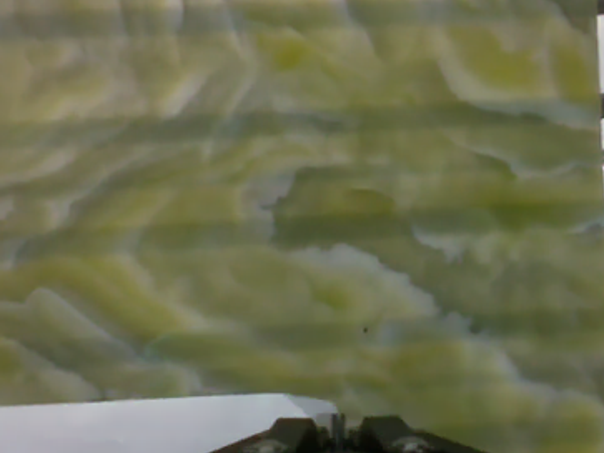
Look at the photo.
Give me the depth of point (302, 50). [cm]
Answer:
27.7 cm
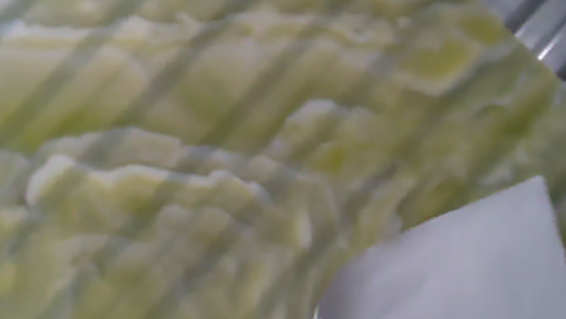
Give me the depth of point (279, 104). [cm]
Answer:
38.1 cm
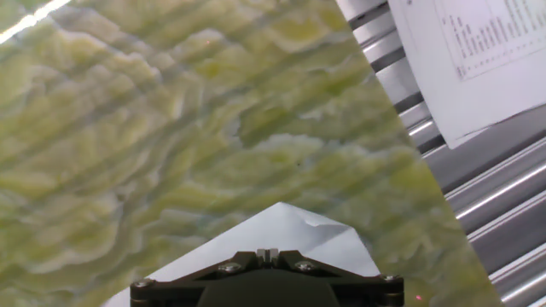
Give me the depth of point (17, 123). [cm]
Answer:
31.2 cm
